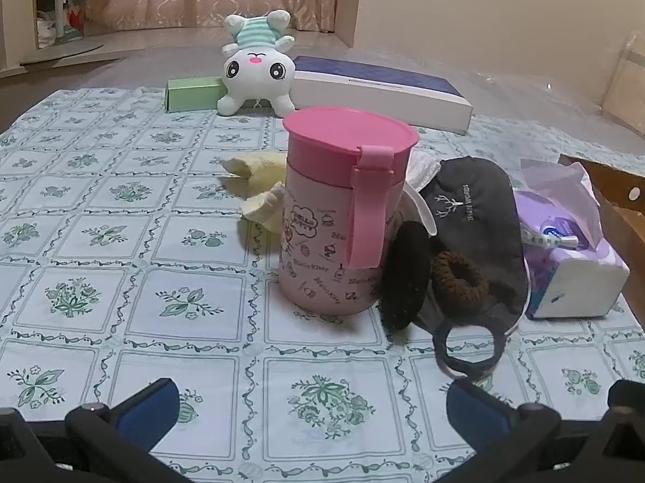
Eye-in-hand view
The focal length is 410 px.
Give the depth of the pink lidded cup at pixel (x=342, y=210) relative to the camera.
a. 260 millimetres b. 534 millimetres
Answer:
a.
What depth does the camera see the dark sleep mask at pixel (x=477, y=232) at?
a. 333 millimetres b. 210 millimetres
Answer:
a.
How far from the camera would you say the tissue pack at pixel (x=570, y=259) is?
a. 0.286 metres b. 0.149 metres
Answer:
a.
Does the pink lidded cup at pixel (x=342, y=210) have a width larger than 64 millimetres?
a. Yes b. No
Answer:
a.
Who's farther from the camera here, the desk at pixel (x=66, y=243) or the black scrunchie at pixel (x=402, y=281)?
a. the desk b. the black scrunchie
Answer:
a.
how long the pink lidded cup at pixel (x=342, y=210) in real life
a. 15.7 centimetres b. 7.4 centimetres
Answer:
a.
